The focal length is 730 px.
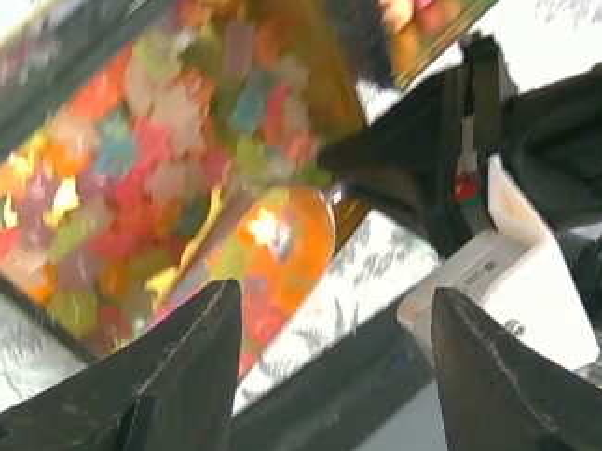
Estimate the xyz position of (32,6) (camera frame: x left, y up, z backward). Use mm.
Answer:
(98, 80, -271)

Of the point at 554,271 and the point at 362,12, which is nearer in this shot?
the point at 554,271

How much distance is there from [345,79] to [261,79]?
0.041m

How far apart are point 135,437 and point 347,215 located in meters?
0.310

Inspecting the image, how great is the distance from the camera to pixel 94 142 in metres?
0.296

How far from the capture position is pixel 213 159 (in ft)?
1.137

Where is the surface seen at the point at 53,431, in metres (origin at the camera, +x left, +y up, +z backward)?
(0.025, -0.021, -0.076)

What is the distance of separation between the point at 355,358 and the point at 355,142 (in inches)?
9.70

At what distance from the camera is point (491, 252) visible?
0.209 metres

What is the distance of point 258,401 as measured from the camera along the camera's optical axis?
0.462m

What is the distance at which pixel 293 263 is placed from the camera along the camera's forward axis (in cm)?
33.3

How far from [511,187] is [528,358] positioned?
0.126 metres

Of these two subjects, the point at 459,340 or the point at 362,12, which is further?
the point at 362,12

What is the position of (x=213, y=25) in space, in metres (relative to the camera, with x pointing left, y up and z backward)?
(0.039, 0.089, -0.326)

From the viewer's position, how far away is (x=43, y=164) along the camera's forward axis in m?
0.283

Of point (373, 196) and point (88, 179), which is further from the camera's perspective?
point (373, 196)

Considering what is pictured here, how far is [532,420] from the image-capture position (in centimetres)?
7.9

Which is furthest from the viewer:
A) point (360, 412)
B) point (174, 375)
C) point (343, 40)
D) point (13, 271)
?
point (360, 412)

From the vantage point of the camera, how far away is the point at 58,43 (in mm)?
253

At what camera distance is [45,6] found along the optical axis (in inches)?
10.83

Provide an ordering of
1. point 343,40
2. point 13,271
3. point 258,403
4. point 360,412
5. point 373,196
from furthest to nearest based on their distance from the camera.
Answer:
point 360,412 → point 258,403 → point 343,40 → point 373,196 → point 13,271

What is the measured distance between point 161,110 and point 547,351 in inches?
7.49

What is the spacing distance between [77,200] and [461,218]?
0.507 ft
